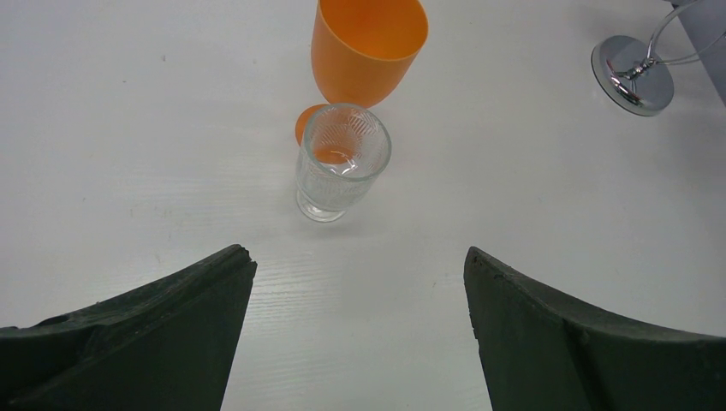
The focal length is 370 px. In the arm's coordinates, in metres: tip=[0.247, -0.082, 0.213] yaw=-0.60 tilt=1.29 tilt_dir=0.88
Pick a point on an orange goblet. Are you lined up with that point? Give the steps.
Orange goblet: pixel (369, 32)
Where the gripper would land if lowered vertically: (300, 310)
Gap right in the image ≈ 0.027 m
Gap up in the image ≈ 0.210 m
Image right, in the arm's axes = (cos(yaw), sin(yaw)) = (cos(-0.60), sin(-0.60)) = (0.825, -0.565)
Image up, in the arm's axes = (-sin(yaw), cos(yaw)) = (0.565, 0.825)
Move = gap right × image right + gap up × image up = 0.027 × (0.825, -0.565) + 0.210 × (0.565, 0.825) = (0.141, 0.158) m
Target = tip + move = (0.247, -0.082) + (0.141, 0.158) = (0.388, 0.076) m
Distance to move = √(0.141² + 0.158²) = 0.212 m
Lined up (within 0.02 m)? 0.212 ≥ 0.02, so no
